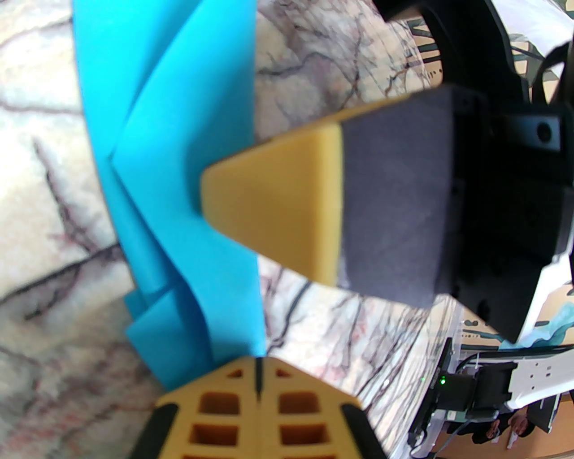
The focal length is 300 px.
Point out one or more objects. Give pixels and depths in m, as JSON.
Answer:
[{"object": "paper", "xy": [179, 134], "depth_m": 0.079}]

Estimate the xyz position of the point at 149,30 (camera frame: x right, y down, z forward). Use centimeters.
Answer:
(-3.3, -5.7, 7.0)

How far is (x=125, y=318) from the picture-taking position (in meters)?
0.07

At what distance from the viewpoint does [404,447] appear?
27.2 centimetres

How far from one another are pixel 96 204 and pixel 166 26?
2.26 inches

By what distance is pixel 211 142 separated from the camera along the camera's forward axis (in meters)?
0.09

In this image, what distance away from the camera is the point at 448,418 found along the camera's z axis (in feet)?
1.92

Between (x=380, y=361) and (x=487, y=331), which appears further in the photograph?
(x=487, y=331)

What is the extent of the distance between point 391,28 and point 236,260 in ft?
1.17

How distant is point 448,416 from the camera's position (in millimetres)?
586

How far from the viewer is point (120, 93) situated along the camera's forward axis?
67mm

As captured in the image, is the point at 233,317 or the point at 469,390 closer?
the point at 233,317

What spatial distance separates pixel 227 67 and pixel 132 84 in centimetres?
3.4

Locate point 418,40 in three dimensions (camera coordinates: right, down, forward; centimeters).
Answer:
(30.4, -34.5, 42.5)

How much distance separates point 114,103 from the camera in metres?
0.07

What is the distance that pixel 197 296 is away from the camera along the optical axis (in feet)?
0.27

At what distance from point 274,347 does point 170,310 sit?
0.161 ft

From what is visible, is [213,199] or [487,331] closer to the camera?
[213,199]
